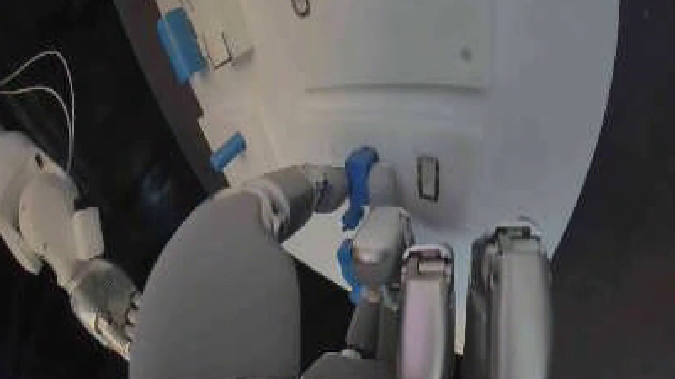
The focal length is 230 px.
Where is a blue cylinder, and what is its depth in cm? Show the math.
Pixel: (234, 144)
Endpoints: (212, 166), (243, 138)
Span in pixels = sqrt((243 - 212)^2 + (166 - 138)^2) = 42 px
Real span ≈ 3.8 cm
Distance from the camera = focal length * real span / span in pixels = 230 * 3.8 / 42 = 20.8 cm
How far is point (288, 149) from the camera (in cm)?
18.9
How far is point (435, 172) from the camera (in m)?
0.116
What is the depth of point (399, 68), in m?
0.095
